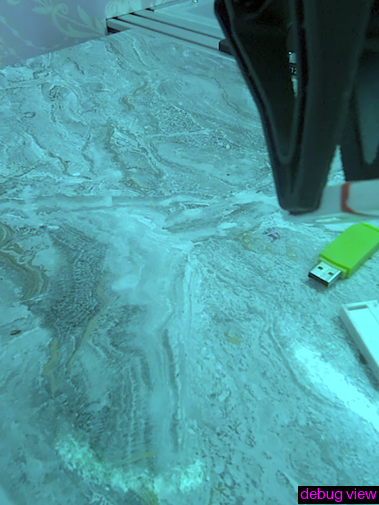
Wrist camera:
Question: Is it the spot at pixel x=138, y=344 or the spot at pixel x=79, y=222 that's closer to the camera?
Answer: The spot at pixel x=138, y=344, it seems.

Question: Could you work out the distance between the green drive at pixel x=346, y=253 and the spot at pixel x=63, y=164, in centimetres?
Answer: Just about 21.4 centimetres.

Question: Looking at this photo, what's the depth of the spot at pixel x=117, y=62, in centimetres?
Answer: Around 51.2 centimetres.

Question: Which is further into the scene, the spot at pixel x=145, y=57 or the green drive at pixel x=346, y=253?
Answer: The spot at pixel x=145, y=57 is further away.

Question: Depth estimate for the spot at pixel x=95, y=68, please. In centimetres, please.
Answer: It's 50.2 centimetres away.

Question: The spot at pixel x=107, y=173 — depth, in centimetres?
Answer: I'd estimate 34.5 centimetres.

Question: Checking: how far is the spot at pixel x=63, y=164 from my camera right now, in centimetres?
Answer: It's about 35.5 centimetres away.

